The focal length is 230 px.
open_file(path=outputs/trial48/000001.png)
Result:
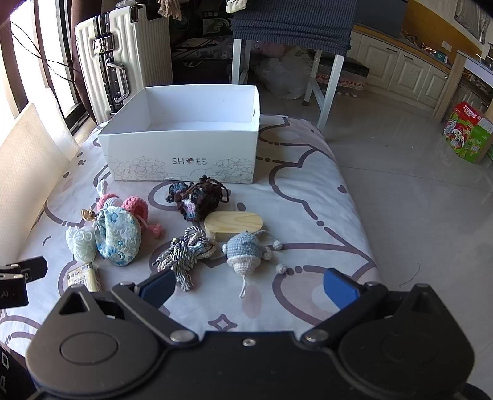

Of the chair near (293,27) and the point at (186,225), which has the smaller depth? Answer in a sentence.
Of the chair near (293,27) and the point at (186,225), the one in front from the camera's view is the point at (186,225).
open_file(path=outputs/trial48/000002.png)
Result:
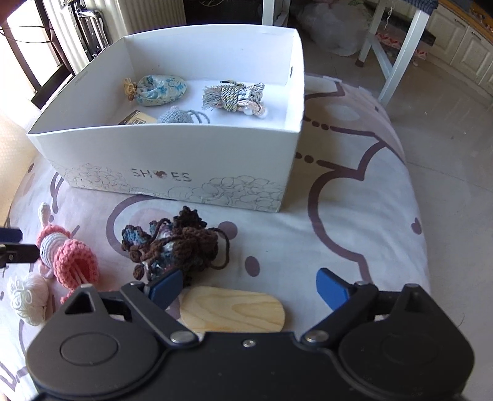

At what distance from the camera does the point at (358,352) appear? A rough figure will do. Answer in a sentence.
From the viewpoint of this photo, the point at (358,352) is 4 centimetres away.
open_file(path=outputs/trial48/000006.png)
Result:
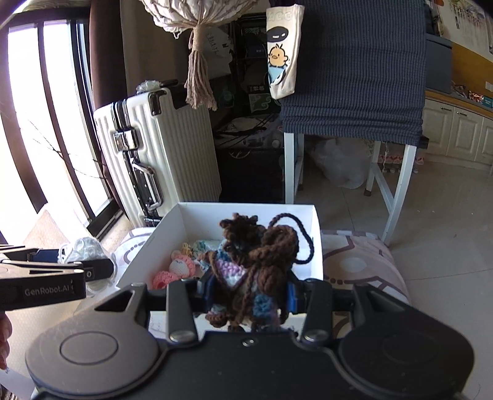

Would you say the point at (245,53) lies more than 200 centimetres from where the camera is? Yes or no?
no
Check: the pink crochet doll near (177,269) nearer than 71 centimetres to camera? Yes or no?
yes
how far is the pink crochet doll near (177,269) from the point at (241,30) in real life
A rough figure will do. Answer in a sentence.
The 3D distance between the point at (241,30) and the pink crochet doll near (177,269) comes to 139 centimetres.
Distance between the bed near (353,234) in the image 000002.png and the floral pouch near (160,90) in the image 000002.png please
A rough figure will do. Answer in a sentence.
The direct distance between the bed near (353,234) in the image 000002.png and the floral pouch near (160,90) in the image 000002.png works out to 35 centimetres.
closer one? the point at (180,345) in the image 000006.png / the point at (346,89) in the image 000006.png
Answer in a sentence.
For the point at (180,345) in the image 000006.png versus the point at (346,89) in the image 000006.png, closer to the camera is the point at (180,345) in the image 000006.png.
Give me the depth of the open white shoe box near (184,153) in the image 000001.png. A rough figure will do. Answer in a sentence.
The camera sees the open white shoe box near (184,153) in the image 000001.png at a depth of 39 centimetres.
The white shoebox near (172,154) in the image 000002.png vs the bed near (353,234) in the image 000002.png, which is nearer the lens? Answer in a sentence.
Depth-wise, of the white shoebox near (172,154) in the image 000002.png and the bed near (353,234) in the image 000002.png, the nearer is the white shoebox.
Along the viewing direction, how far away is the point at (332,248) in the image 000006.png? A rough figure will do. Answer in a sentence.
From the look of it, the point at (332,248) in the image 000006.png is 48 centimetres from the camera.
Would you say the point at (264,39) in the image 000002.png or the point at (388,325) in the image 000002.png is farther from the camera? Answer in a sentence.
Seen from the camera, of the point at (264,39) in the image 000002.png and the point at (388,325) in the image 000002.png the further one is the point at (264,39) in the image 000002.png.
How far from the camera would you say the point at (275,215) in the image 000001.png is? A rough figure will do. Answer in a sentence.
The z-distance from the camera to the point at (275,215) in the image 000001.png is 38 centimetres.
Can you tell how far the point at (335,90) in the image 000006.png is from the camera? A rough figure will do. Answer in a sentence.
In camera coordinates, the point at (335,90) in the image 000006.png has a depth of 43 centimetres.
